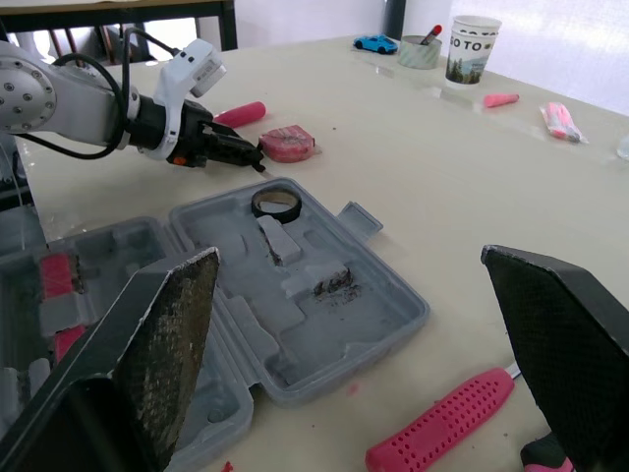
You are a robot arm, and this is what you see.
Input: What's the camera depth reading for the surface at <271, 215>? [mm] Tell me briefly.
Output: Roughly 332 millimetres from the viewpoint.
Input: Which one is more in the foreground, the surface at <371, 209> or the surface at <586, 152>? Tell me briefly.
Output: It's the surface at <371, 209>.
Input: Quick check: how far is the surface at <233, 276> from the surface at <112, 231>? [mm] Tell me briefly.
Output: Just about 106 millimetres.
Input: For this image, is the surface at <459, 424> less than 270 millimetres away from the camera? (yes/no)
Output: yes
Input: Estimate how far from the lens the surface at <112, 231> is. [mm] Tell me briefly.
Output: That's 302 millimetres.
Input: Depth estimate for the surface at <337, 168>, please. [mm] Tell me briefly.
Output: It's 445 millimetres away.
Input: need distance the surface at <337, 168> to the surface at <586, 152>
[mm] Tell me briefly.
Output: Straight line: 343 millimetres.
